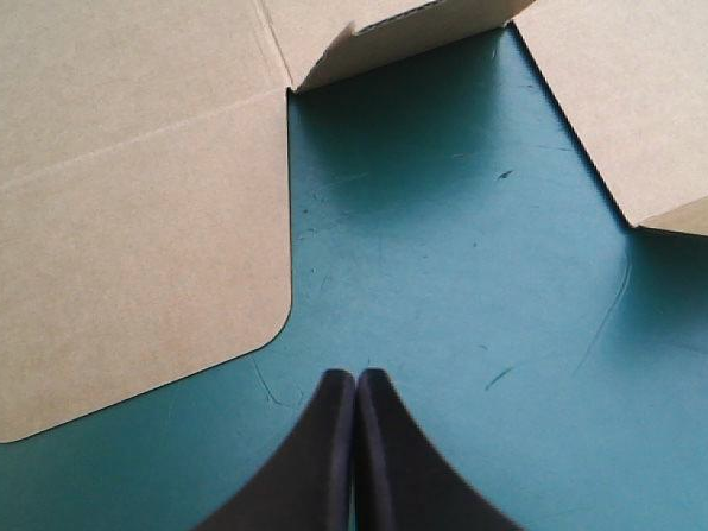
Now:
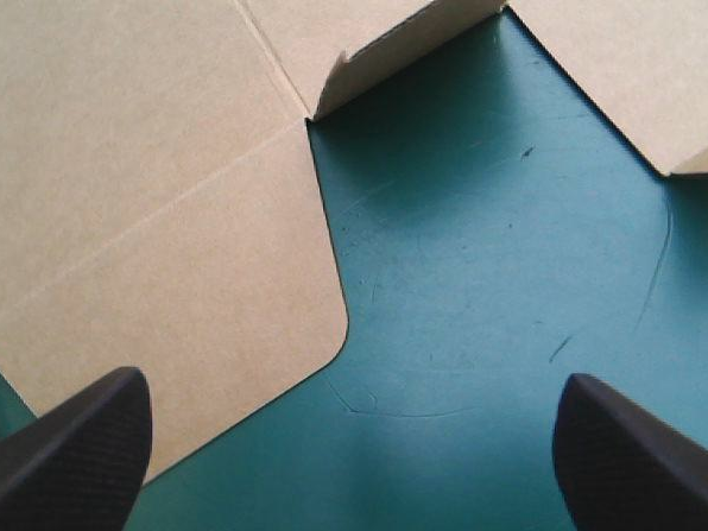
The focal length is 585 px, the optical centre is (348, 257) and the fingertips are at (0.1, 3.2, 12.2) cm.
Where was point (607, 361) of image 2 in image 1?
[542, 399]
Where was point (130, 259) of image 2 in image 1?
[64, 193]
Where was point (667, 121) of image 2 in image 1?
[644, 173]
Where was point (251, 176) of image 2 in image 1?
[217, 135]
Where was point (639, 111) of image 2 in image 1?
[620, 157]
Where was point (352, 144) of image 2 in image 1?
[330, 126]
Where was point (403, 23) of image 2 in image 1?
[420, 8]
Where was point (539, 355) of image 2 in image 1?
[477, 381]
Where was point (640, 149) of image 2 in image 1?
[614, 195]
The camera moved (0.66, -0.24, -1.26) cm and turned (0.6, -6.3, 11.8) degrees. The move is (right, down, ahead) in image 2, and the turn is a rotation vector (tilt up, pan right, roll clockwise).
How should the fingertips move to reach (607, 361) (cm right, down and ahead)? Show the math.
Same point in image 1: (542, 399)
Lens distortion: small
Corrected for the turn = (542, 399) rotated by (-0.6, 6.3, -11.8) degrees = (644, 361)
Parallax in x = 644 - 607 = 37 px
Pixels from centre = 644 - 348 = 296 px
Depth = (focal length × move right - pixels from centre × move ahead) / parallax = (585 × 0.66 - 296 × (-1.26)) / 37 = (386.1 - (-372.96)) / 37 = 759.06 / 37 = 20.5 cm
Right of the camera = (x - centre x) × depth / focal length = (607 - 348) × 20.5 / 585 = 9.1 cm
Down from the camera = (y - centre y) × depth / focal length = (361 - 257) × 20.5 / 585 = 3.6 cm
From the fingertips = (right, down, depth) - fingertips = (9.1, 3.6, 20.5) - (0.1, 3.2, 12.2) = (9.0, 0.4, 8.3) cm
Between the fingers? no
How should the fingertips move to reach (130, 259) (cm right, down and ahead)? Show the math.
Same point in image 1: (64, 193)
Lens distortion: small
Corrected for the turn = (64, 193) rotated by (-0.6, 6.3, -11.8) degrees = (133, 252)
Parallax in y = 252 - 259 = -7 px, too small to triangulate
Depth ≈ 25.6 cm
Right of the camera = (x - centre x) × depth / focal length = (130 - 348) × 25.6 / 585 = -9.5 cm
Down from the camera = (y - centre y) × depth / focal length = (259 - 257) × 25.6 / 585 = 0.1 cm
From the fingertips = (right, down, depth) - fingertips = (-9.5, 0.1, 25.6) - (0.1, 3.2, 12.2) = (-9.6, -3.1, 13.4) cm
Between the fingers? no
